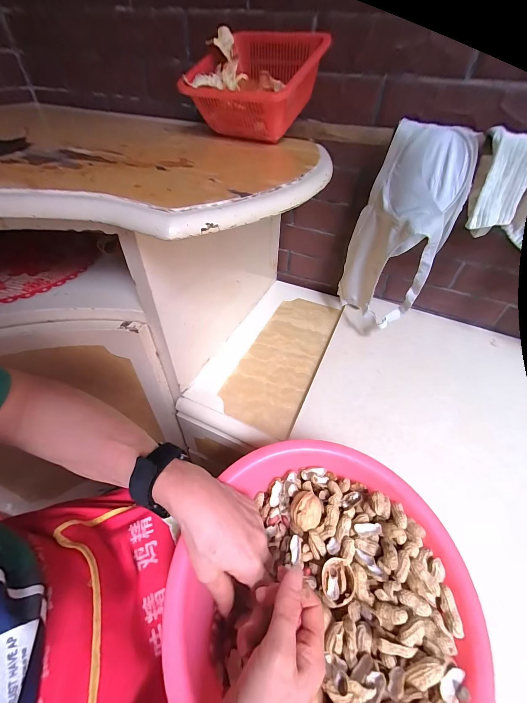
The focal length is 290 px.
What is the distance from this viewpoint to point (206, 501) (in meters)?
0.260

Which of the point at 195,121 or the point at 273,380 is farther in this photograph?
the point at 195,121

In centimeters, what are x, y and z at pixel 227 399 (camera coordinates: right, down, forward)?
(-6.2, 8.4, 49.7)

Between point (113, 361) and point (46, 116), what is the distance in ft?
2.313

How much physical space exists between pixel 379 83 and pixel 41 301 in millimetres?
688

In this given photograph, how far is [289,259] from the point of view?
29.61 inches

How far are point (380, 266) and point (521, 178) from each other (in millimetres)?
220

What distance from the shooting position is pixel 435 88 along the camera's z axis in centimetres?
46.5

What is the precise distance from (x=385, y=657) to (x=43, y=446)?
350 millimetres

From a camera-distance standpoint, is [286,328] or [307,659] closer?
[307,659]

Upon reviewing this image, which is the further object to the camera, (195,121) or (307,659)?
(195,121)

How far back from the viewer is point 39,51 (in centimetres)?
61.4

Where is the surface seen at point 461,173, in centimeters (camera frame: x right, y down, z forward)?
(29.9, -26.9, 43.3)

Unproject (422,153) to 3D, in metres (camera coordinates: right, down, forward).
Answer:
(0.251, -0.313, 0.453)

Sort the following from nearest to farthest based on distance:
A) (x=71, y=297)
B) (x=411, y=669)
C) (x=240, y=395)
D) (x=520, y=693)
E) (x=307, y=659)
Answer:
(x=307, y=659) < (x=411, y=669) < (x=520, y=693) < (x=71, y=297) < (x=240, y=395)

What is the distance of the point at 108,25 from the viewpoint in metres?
0.478

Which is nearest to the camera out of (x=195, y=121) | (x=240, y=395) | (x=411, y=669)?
(x=411, y=669)

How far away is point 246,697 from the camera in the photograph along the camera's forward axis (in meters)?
0.182

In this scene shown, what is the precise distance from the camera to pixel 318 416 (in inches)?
18.46

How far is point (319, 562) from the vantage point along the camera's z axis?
29.1 centimetres

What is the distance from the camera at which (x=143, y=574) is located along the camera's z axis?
305mm

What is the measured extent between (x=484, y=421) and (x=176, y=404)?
1.721 ft

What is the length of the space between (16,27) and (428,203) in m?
0.902
